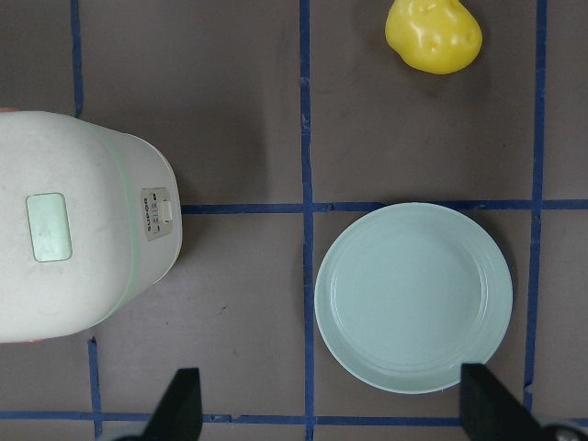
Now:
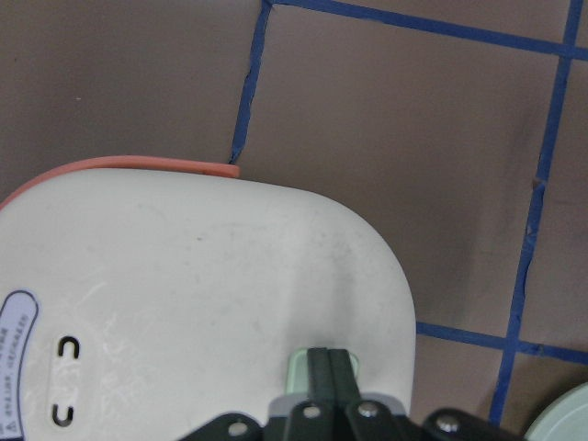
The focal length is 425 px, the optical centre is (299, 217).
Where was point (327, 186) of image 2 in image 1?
[149, 117]
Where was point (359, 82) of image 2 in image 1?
[154, 34]
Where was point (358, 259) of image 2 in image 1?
[53, 139]
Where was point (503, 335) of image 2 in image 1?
[301, 201]
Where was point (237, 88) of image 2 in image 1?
[68, 59]
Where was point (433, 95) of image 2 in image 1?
[210, 31]
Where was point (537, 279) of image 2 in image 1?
[318, 154]
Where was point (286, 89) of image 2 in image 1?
[102, 52]
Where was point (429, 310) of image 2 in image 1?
[242, 194]
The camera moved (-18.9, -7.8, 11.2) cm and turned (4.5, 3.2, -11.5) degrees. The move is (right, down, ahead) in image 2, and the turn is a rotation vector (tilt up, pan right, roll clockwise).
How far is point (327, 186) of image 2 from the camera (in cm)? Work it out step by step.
In image 1: (149, 117)
Lens distortion: small
With the camera's turn undone = (149, 117) rotated by (-4.5, -3.2, 11.5) degrees = (145, 120)
Shift in x = 145 - 327 = -182 px
Pixels from centre = 145 - 299 = -154 px
Depth = (focal length * move right - pixels from centre * move ahead) / shift = (425 * (-18.9) - (-154) * 11.2) / (-182) = (-8032.5 - (-1724.8)) / (-182) = -6307.7 / (-182) = 34.7 cm
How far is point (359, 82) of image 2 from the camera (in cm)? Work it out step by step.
In image 1: (154, 34)
Lens distortion: small
With the camera's turn undone = (154, 34) rotated by (-4.5, -3.2, 11.5) degrees = (168, 42)
Shift in x = 168 - 359 = -191 px
Pixels from centre = 168 - 299 = -131 px
Depth = (focal length * move right - pixels from centre * move ahead) / shift = (425 * (-18.9) - (-131) * 11.2) / (-191) = (-8032.5 - (-1467.2)) / (-191) = -6565.3 / (-191) = 34.4 cm
